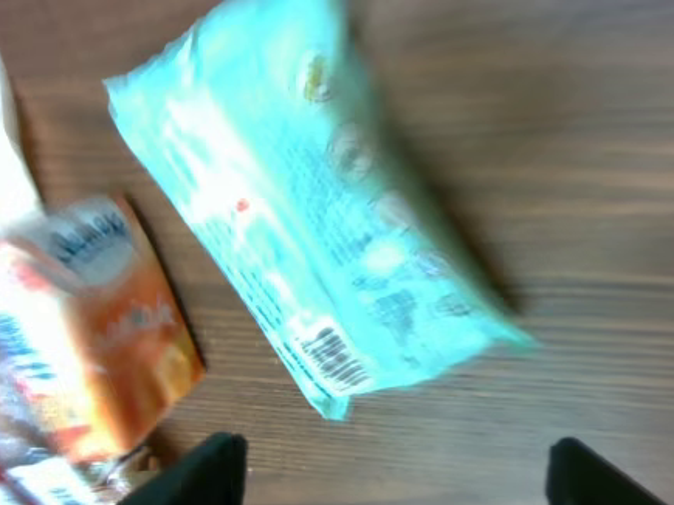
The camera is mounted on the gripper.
> Bucketing x into two bins where bin 0 is the right half, which does the packet at 65,288 fall in, column 0 or column 1?
Options: column 0 | column 1
column 1
> If this photo were rotated 90 degrees counterclockwise, would the barcode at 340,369 be below or above the packet at 65,288?
Options: above | below
above
> If a banner gradually covered the image from the top down, which of the packet at 65,288 or the barcode would be hidden first?
Options: the packet | the barcode
the packet
> Would the barcode overhang the gripper less than the packet at 65,288 does?
Options: no | yes
yes
> In the sentence 'the barcode is ___ than the packet at 65,288', which word makes the sentence false, bigger or smaller?
Options: bigger | smaller
bigger
